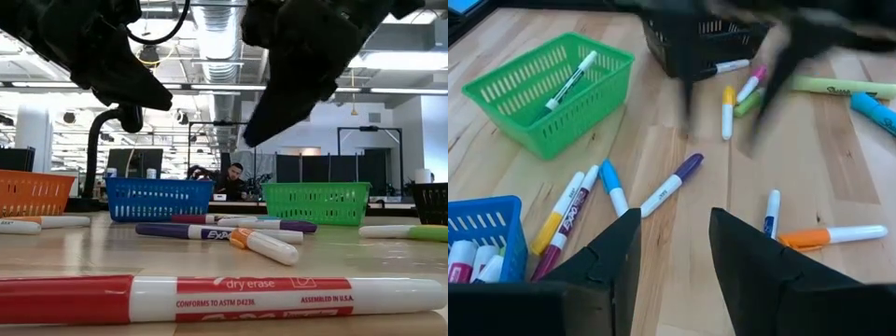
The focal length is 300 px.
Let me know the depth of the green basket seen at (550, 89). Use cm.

36.9

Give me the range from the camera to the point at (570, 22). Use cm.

52.1

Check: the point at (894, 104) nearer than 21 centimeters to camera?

No.

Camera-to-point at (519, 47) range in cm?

46.0

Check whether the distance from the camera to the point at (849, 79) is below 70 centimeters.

Yes.

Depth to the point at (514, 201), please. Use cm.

20.2

